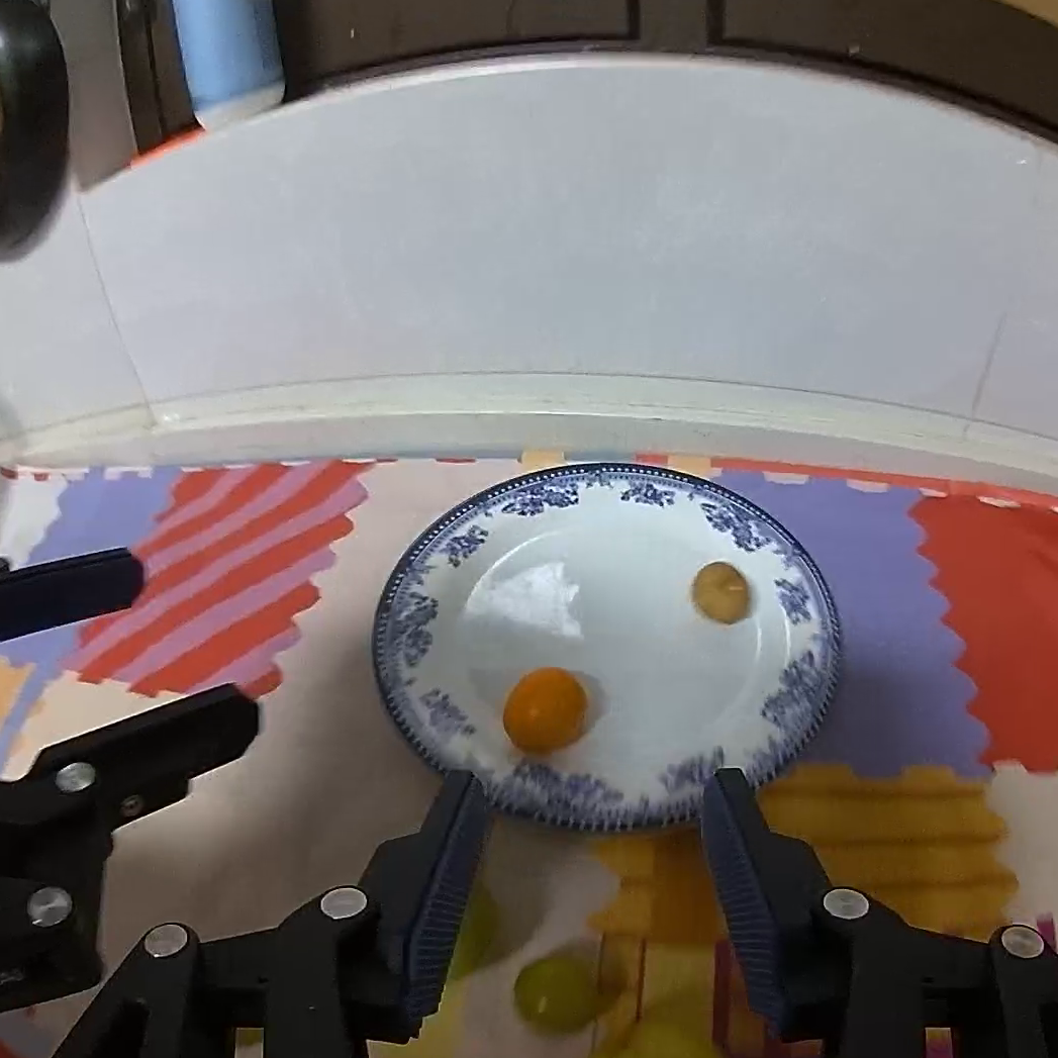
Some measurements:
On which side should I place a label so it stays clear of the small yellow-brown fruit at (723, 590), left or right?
left
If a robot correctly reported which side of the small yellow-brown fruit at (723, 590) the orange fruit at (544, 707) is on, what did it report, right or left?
left
